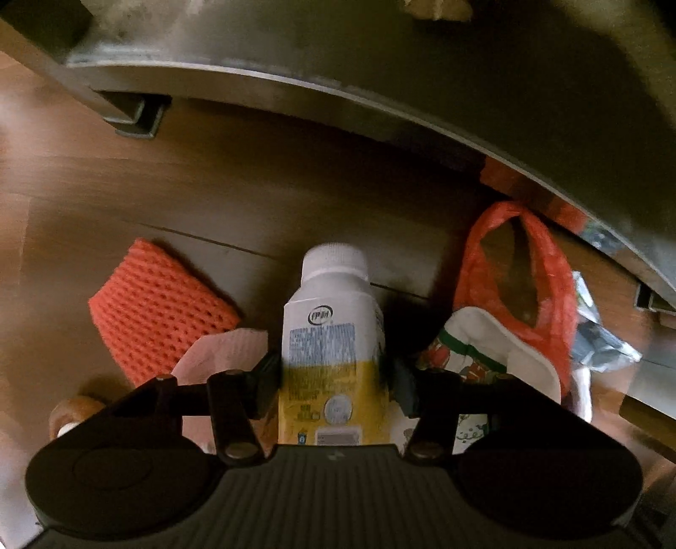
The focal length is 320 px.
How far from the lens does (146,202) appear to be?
0.189 meters

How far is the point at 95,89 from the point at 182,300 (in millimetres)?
141

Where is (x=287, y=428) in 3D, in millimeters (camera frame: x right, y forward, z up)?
(-21, 126, -64)

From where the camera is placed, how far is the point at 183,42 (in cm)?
8.5

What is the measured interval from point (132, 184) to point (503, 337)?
10.25 inches

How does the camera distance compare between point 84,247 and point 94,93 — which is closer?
point 94,93

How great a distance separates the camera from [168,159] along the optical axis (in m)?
0.187

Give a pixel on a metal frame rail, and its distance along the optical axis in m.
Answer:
[338, 89], 0.096 m

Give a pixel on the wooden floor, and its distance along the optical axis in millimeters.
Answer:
[127,199], 187 millimeters

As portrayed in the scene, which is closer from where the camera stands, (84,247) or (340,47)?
(340,47)

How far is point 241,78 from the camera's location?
0.094 meters

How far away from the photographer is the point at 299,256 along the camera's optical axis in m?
0.206

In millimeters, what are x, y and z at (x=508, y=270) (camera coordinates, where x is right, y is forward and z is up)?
(137, 224, 8)

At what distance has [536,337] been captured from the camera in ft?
0.601

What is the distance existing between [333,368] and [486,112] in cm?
12.3

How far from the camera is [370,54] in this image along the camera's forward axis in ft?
0.312

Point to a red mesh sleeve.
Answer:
(156, 308)

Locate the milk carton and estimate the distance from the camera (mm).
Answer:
[332, 351], 132 mm

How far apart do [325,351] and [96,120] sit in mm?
249

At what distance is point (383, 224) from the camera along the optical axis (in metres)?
0.210

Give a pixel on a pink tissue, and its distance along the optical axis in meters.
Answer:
(220, 351), 0.175 meters
